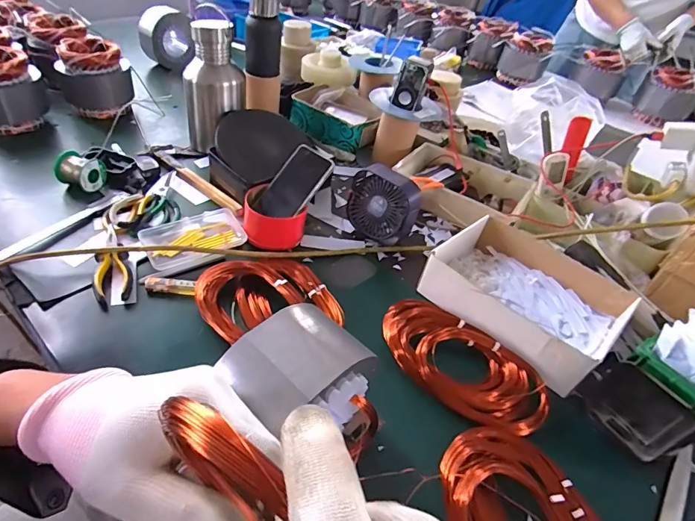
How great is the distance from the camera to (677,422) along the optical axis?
1.531ft

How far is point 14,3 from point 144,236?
3.189 feet

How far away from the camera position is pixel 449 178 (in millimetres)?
892

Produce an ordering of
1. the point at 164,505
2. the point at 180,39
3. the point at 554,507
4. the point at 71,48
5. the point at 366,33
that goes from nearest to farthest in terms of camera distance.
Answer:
1. the point at 164,505
2. the point at 554,507
3. the point at 71,48
4. the point at 180,39
5. the point at 366,33

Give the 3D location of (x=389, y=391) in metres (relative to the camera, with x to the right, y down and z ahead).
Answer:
(0.056, 0.183, 0.595)

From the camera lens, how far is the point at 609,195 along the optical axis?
0.833 metres

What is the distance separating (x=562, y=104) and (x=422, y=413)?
793 mm

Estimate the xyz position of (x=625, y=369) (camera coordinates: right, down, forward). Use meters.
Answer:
(0.311, 0.123, 0.509)

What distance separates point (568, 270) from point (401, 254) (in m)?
0.255

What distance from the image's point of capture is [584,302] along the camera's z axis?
0.658 metres

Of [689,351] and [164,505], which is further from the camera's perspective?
[689,351]

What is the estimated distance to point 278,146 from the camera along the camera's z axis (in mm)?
884

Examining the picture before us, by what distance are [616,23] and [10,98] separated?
195.9 centimetres

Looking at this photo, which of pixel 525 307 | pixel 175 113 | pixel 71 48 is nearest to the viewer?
pixel 525 307

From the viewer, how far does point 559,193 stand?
32.55 inches

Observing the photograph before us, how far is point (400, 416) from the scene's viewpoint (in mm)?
577

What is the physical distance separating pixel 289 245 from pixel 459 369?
321 mm

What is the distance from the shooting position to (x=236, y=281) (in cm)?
60.7

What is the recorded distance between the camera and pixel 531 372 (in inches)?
20.98

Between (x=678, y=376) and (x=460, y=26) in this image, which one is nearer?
(x=678, y=376)

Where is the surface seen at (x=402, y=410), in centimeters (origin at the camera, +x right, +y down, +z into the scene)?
(7.2, 20.3, 57.9)

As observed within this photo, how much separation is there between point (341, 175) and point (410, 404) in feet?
1.701

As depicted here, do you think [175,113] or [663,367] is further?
[175,113]
